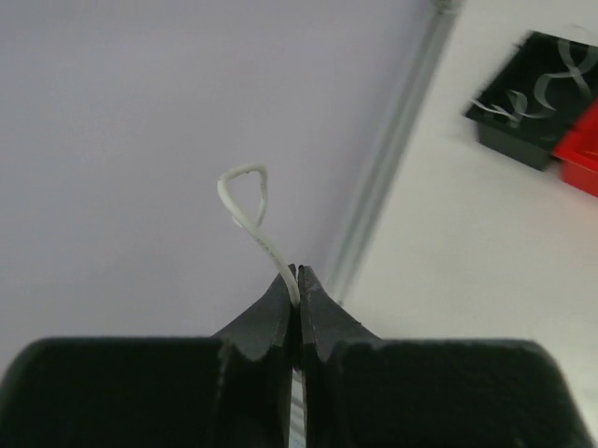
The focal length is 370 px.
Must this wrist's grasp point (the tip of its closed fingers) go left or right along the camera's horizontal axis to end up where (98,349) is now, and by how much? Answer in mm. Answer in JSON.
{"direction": "left", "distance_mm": 17}

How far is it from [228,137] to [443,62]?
0.43 meters

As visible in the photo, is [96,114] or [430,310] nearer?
[96,114]

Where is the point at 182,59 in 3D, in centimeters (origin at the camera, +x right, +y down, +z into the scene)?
(-10.5, -15.1, 32.2)

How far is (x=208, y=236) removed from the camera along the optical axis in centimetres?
39.7

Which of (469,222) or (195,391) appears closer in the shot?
(195,391)

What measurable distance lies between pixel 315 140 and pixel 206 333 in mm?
289

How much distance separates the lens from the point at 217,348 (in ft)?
0.11

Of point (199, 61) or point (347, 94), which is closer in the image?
point (199, 61)

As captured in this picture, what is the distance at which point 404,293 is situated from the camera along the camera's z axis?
1.680ft

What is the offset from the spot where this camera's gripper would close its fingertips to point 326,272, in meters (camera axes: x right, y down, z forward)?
(0.043, 0.052, 0.452)

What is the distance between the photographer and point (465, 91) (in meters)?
0.57

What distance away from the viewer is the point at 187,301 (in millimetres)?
395

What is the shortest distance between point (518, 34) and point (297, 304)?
655 millimetres

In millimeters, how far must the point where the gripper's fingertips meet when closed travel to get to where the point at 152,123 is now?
236

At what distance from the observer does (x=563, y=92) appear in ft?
1.62

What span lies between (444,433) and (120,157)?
326mm

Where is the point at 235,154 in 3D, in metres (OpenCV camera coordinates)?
(-0.071, -0.082, 0.399)

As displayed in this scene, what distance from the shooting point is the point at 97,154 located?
288 millimetres

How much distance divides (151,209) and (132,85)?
107 millimetres

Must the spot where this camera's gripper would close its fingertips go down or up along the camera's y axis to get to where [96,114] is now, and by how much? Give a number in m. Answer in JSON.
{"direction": "up", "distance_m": 0.106}

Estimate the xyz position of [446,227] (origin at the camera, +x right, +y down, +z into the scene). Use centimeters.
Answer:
(20.4, -0.4, 51.5)

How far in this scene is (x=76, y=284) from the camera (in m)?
0.30

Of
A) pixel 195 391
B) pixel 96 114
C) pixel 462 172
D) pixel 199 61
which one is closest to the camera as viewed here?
pixel 195 391

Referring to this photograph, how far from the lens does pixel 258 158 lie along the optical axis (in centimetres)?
42.9

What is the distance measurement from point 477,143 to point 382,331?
1.006 ft

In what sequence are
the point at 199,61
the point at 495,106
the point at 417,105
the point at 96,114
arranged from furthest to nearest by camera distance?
the point at 417,105 → the point at 495,106 → the point at 199,61 → the point at 96,114
